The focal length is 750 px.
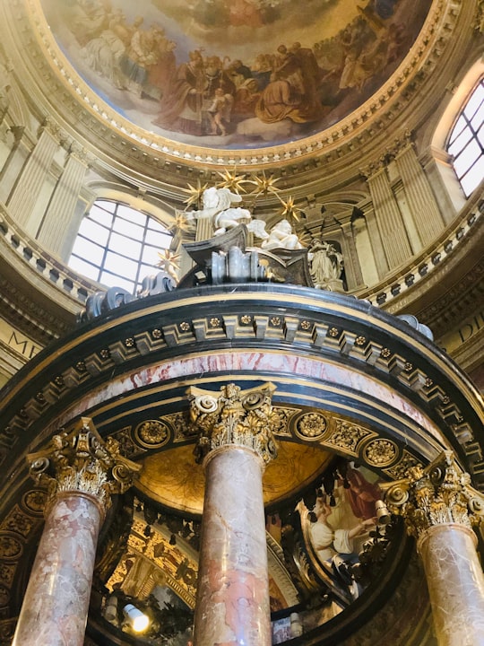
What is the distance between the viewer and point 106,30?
18.8 meters

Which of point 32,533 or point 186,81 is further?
point 186,81

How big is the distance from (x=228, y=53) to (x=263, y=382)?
1515 centimetres

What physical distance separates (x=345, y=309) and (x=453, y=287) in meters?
4.72

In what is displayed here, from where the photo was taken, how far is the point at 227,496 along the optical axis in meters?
5.86

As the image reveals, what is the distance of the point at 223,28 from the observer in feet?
65.4

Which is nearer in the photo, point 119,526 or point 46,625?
point 46,625

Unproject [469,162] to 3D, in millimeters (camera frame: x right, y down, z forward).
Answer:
(4382, -3085, 14477)

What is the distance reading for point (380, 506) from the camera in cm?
919

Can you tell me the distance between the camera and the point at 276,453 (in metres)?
6.72

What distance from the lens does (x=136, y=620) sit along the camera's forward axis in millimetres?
8375

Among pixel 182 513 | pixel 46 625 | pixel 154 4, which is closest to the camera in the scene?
pixel 46 625

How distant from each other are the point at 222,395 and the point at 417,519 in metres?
1.99

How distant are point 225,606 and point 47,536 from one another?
170 centimetres

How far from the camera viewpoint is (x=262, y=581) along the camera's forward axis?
5410 millimetres

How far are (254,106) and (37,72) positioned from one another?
5918 millimetres

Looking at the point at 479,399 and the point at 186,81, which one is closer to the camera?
the point at 479,399

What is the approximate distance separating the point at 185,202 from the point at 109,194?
1739 millimetres

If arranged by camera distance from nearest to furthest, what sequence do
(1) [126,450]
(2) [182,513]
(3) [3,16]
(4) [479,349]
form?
(1) [126,450]
(2) [182,513]
(4) [479,349]
(3) [3,16]

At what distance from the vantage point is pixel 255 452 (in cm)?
630

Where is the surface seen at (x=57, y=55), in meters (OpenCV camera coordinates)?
(-4.12, -5.98, 16.78)

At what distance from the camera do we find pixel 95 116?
17.1m

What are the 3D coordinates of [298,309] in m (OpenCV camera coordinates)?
(0.54, -0.13, 7.06)
